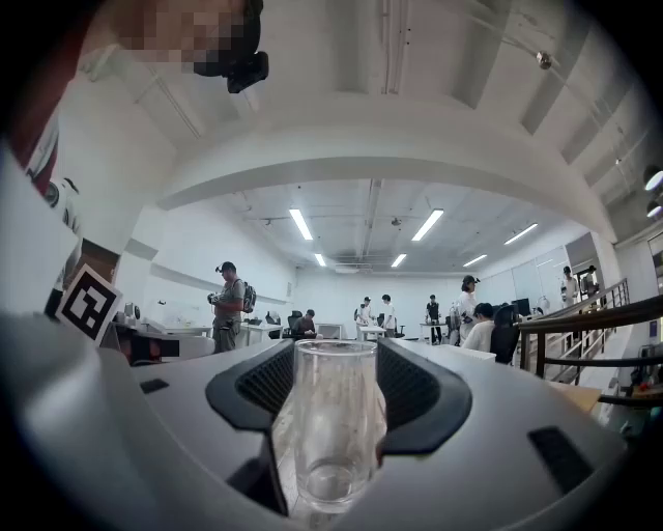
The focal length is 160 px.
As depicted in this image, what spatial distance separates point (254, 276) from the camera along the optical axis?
3.907 metres

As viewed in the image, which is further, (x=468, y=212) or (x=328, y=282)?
(x=328, y=282)

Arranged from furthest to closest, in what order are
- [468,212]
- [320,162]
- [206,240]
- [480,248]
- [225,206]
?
[480,248] → [468,212] → [225,206] → [206,240] → [320,162]

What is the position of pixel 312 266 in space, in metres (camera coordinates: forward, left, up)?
(6.673, 1.027, -0.104)

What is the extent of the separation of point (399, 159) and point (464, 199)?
11.356 ft

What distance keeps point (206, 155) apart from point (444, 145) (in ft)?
7.592

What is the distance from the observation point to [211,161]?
3.766ft

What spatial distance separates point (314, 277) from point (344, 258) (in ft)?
4.907

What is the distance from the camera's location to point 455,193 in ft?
9.481

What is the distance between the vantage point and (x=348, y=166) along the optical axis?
1.029 m

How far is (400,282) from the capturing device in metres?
5.959

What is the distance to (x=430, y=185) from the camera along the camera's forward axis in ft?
9.167

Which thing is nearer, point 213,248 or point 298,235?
point 213,248

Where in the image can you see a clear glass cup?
[333,426]

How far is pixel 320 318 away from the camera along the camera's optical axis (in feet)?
19.466

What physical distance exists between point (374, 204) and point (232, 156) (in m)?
2.827

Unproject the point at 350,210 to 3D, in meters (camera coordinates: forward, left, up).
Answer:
(3.510, -0.333, 1.240)

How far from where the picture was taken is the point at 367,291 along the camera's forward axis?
604.6cm
